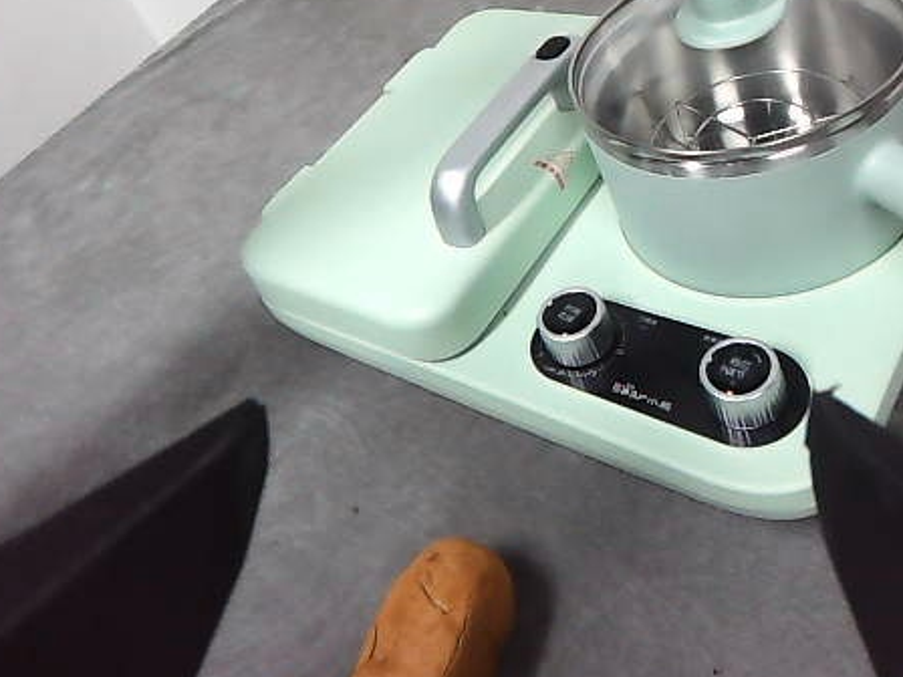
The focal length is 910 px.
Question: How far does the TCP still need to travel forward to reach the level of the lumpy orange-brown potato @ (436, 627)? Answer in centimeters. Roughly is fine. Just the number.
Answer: 18

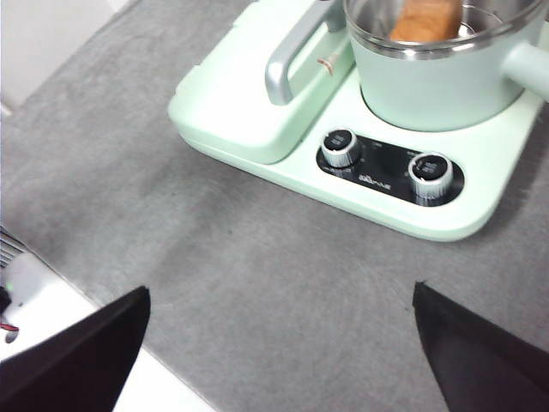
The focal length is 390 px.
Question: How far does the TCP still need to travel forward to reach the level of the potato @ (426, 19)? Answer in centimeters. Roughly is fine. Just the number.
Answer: 23

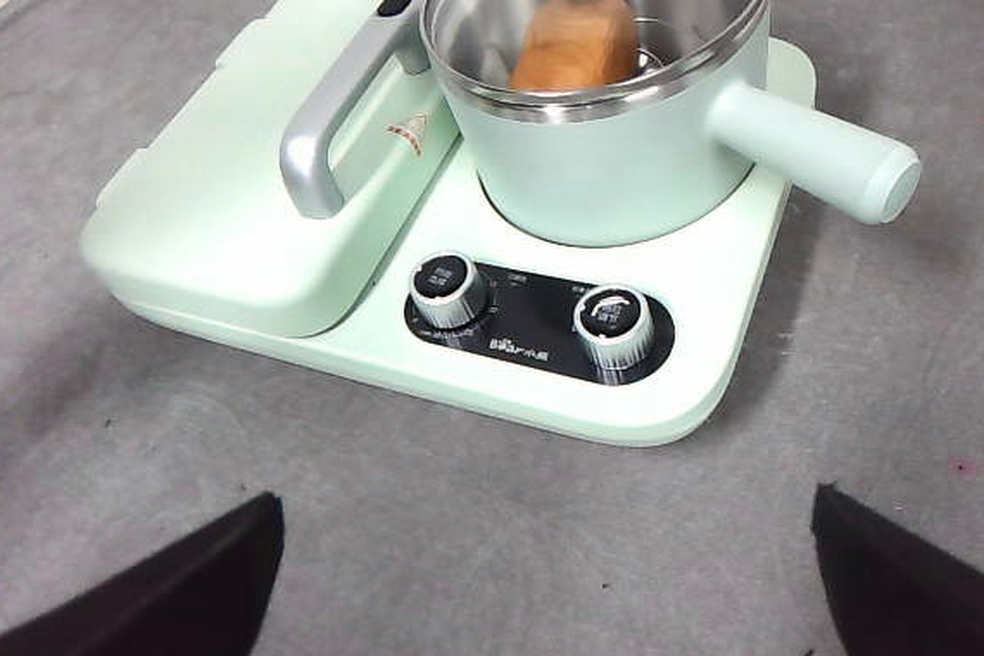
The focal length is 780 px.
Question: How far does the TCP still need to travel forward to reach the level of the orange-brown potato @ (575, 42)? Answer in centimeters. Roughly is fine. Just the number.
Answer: 26

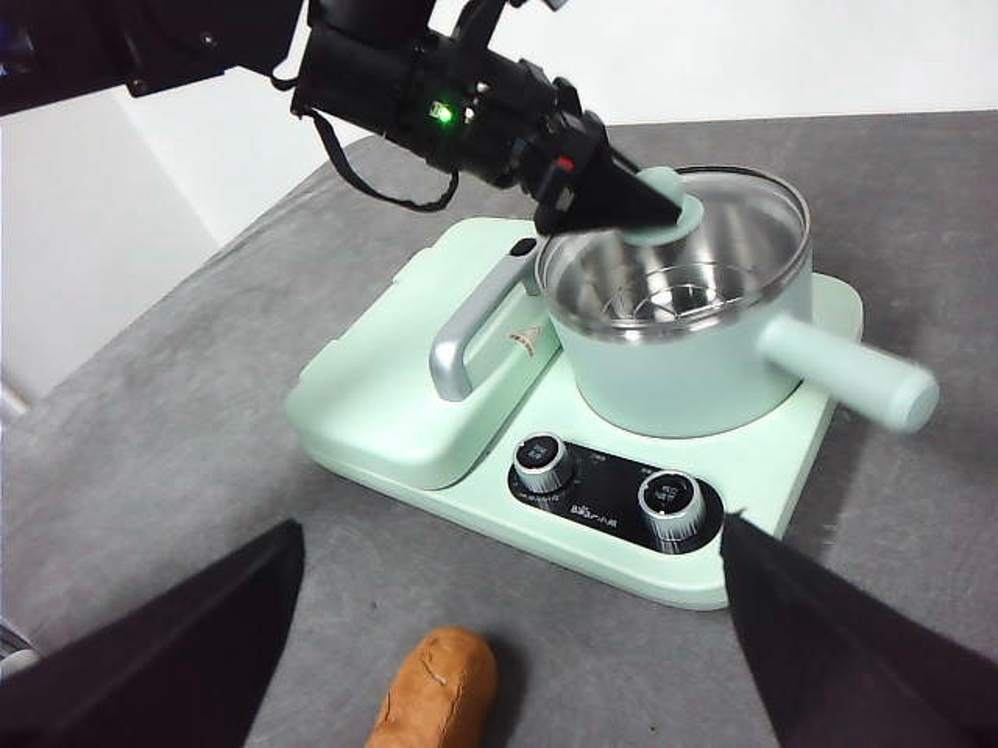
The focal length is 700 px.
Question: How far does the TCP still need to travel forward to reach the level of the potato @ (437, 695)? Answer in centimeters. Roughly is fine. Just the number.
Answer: 18

